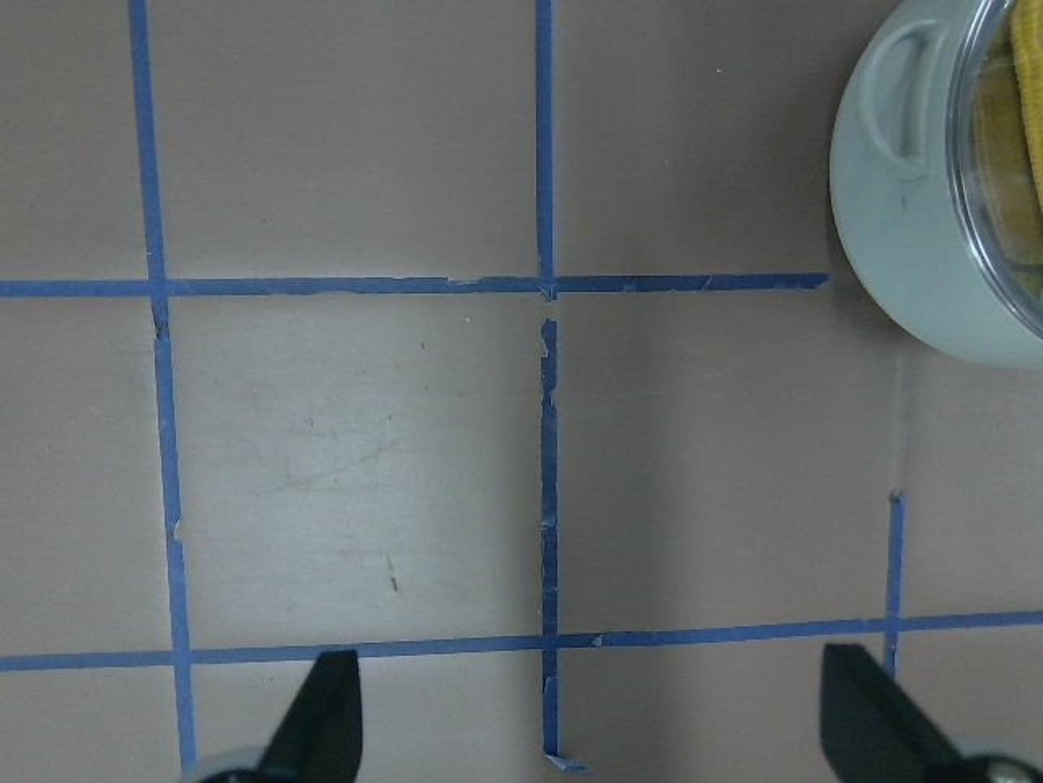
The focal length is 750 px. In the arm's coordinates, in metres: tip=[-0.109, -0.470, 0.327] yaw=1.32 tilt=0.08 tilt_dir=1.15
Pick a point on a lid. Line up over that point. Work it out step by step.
Lid: at (998, 98)
Where the gripper would land: (507, 423)
Error right in the image ~ 0.281 m
Error up in the image ~ 0.193 m
Image right, in the arm's axes = (cos(yaw), sin(yaw)) = (cos(1.32), sin(1.32)) = (0.248, 0.969)
Image up, in the arm's axes = (-sin(yaw), cos(yaw)) = (-0.969, 0.248)
Move = error right * image right + error up * image up = 0.281 * (0.248, 0.969) + 0.193 * (-0.969, 0.248) = (-0.117, 0.320) m
New position = tip + move = (-0.109, -0.470) + (-0.117, 0.320) = (-0.226, -0.150) m
Distance to move = sqrt((-0.117)**2 + 0.320**2) = 0.341 m
Lined up to begin with (within 0.02 m)? 0.341 >= 0.02, so no
